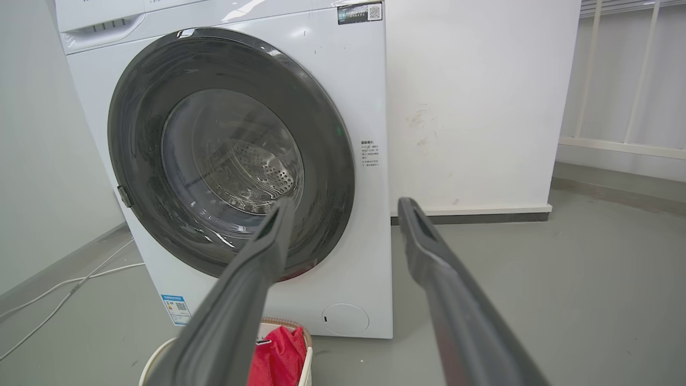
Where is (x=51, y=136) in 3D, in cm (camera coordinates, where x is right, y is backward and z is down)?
(-116.5, -101.2, -21.3)

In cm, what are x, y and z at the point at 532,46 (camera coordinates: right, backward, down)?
(65.0, -86.6, -48.3)

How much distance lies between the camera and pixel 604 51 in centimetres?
116.4

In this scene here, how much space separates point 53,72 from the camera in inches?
39.90

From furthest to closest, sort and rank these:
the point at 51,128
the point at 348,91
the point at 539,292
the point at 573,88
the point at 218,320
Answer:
1. the point at 573,88
2. the point at 51,128
3. the point at 539,292
4. the point at 348,91
5. the point at 218,320

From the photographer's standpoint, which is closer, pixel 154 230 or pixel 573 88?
pixel 154 230

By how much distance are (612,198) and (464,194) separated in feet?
2.544

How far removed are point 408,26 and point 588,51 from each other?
97.0cm

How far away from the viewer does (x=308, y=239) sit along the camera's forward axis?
0.505 metres

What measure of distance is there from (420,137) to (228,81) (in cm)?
79.1

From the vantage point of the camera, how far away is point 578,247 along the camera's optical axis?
912 millimetres

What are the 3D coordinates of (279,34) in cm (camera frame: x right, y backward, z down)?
(-9.6, -41.3, -24.5)

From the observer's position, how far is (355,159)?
1.552ft

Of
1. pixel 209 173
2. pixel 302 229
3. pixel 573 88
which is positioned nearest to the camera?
pixel 302 229

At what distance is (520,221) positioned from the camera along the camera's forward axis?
1109 millimetres

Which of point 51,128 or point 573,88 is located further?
point 573,88

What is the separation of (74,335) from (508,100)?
163.9cm

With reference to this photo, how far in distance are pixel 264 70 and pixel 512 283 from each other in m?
0.893

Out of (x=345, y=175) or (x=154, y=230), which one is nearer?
(x=345, y=175)

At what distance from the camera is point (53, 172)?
3.352ft

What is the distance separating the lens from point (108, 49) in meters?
0.457

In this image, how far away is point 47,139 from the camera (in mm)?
1003

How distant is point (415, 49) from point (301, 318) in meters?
0.937
